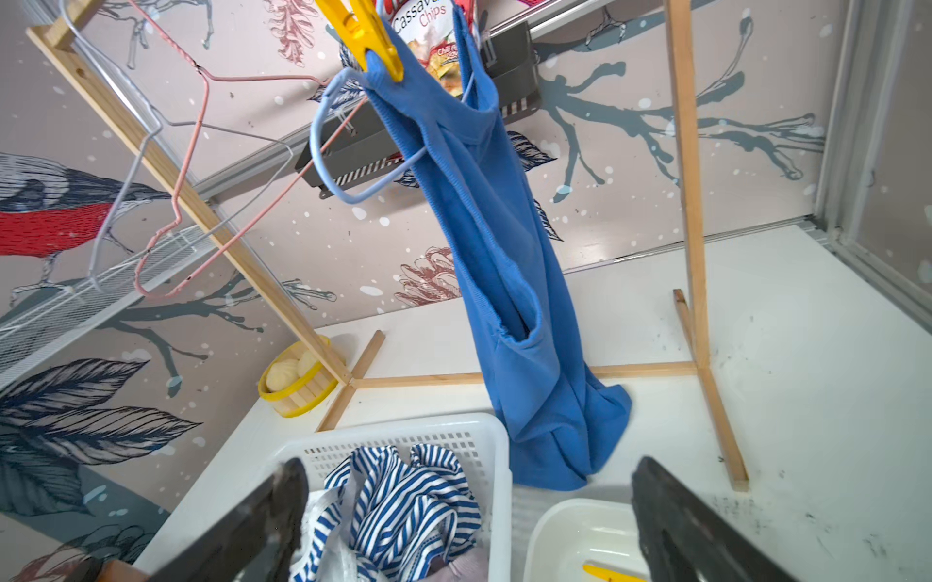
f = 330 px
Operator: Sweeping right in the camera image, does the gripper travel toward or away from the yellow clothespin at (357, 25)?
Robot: away from
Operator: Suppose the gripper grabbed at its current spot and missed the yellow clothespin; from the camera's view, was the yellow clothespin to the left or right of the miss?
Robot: left
